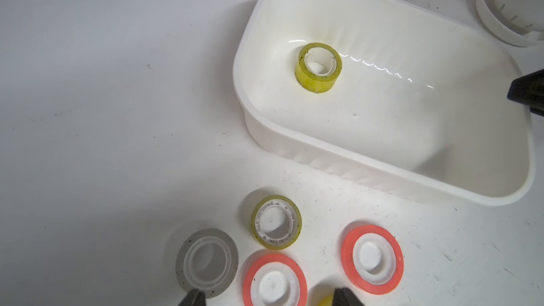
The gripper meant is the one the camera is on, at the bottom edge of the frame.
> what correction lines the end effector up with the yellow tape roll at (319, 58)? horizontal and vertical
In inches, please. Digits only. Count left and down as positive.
-2.2, -3.3
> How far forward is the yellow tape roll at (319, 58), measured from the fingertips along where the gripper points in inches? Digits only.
8.6
